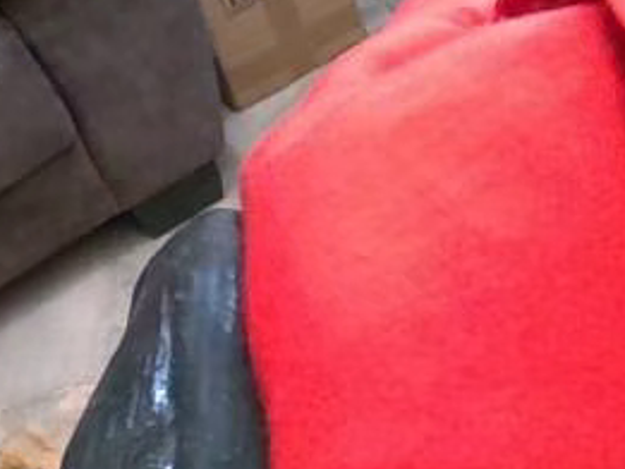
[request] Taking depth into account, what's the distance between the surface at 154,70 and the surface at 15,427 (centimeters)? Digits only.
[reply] 45.1
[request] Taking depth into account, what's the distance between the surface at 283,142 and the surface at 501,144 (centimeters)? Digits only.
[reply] 1.6
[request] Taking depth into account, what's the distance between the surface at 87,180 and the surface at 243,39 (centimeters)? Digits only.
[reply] 32.7
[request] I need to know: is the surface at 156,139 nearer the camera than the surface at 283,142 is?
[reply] nope
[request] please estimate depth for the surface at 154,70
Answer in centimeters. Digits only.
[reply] 112.8
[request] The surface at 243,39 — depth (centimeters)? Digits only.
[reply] 135.1
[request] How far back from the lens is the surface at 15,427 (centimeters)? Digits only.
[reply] 111.2
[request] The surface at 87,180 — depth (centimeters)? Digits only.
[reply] 116.2
